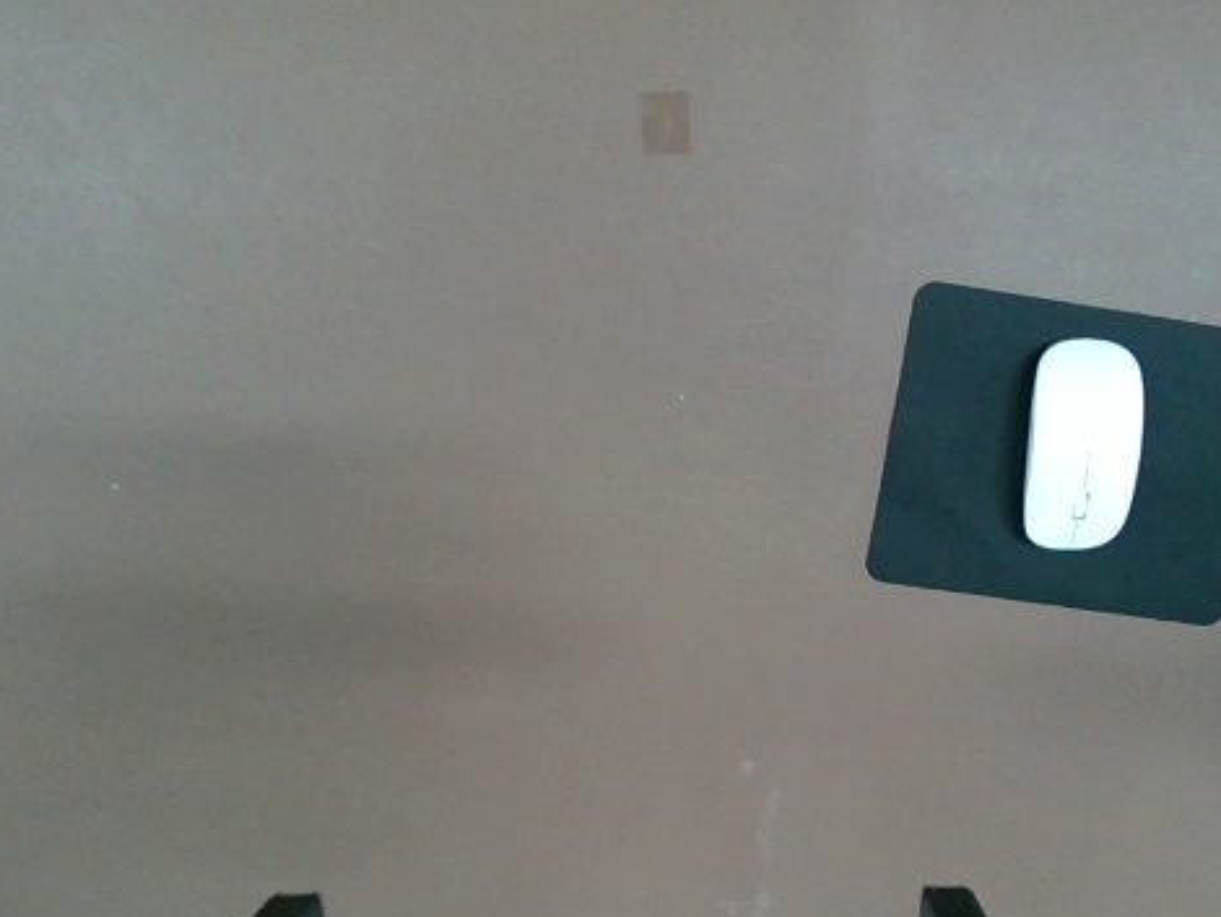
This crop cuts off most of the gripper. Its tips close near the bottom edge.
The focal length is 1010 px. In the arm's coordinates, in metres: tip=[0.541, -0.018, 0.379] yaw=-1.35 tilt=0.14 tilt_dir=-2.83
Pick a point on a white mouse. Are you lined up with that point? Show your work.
White mouse: at (1089, 385)
Going straight down, the gripper lands at: (662, 482)
Gap right in the image ≈ 0.222 m
Gap up in the image ≈ 0.050 m
Image right, in the arm's axes = (cos(yaw), sin(yaw)) = (cos(-1.35), sin(-1.35)) = (0.219, -0.976)
Image up, in the arm's axes = (-sin(yaw), cos(yaw)) = (0.976, 0.219)
Move = gap right × image right + gap up × image up = 0.222 × (0.219, -0.976) + 0.050 × (0.976, 0.219) = (0.097, -0.206) m
Goal = tip + move = (0.541, -0.018) + (0.097, -0.206) = (0.638, -0.224) m
Distance to move = √(0.097² + (-0.206)²) = 0.228 m
Lined up (within 0.02 m)? 0.228 ≥ 0.02, so no
